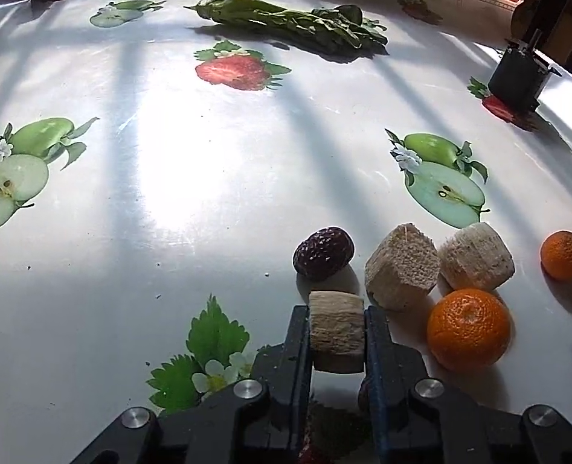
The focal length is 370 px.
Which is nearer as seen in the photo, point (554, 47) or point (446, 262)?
point (446, 262)

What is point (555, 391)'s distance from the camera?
135 millimetres

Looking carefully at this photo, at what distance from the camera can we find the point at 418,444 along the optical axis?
0.206 feet

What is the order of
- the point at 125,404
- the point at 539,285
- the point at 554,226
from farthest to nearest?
the point at 554,226 → the point at 539,285 → the point at 125,404

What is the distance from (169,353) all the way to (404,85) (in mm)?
282

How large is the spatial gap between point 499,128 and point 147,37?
331 millimetres

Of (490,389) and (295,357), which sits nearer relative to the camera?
(295,357)

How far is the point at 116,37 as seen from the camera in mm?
285

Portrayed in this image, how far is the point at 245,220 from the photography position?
17.6 cm

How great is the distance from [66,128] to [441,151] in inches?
10.02

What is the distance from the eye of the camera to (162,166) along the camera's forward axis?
0.19m

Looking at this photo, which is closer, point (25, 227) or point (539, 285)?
point (25, 227)

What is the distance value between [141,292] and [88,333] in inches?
1.14

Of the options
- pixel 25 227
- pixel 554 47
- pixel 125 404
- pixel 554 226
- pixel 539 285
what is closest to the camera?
pixel 125 404

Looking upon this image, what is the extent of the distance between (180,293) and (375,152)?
14.6cm

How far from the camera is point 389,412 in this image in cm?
7.0

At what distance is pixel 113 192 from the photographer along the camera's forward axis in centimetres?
17.5

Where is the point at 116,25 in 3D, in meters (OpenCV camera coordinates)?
(-0.177, -0.201, 0.303)

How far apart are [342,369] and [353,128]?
0.573 ft

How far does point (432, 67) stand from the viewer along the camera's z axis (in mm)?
340

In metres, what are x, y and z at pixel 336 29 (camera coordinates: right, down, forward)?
(0.041, -0.183, 0.299)

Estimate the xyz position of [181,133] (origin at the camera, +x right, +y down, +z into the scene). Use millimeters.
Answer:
(-63, -58, 209)

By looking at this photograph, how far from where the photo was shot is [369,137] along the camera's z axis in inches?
9.21
